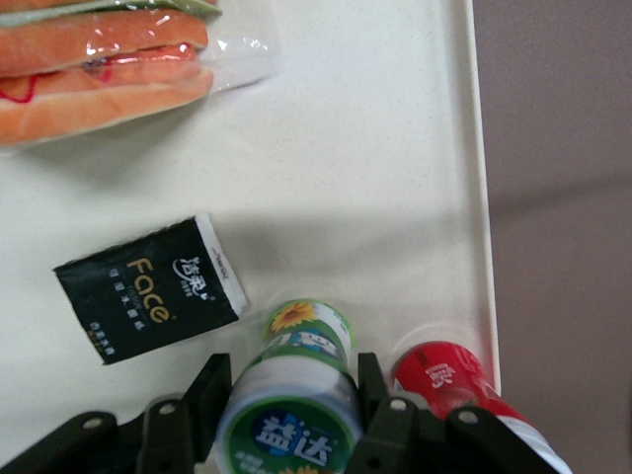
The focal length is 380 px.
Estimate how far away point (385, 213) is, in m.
0.199
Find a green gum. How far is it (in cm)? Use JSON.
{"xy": [296, 389], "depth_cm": 12.6}
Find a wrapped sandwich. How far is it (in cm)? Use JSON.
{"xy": [98, 59], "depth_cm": 11.9}
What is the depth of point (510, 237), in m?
0.204
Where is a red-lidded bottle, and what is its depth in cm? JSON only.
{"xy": [444, 379], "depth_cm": 18.4}
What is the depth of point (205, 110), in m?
0.187
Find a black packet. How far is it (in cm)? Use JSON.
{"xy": [148, 288], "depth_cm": 17.5}
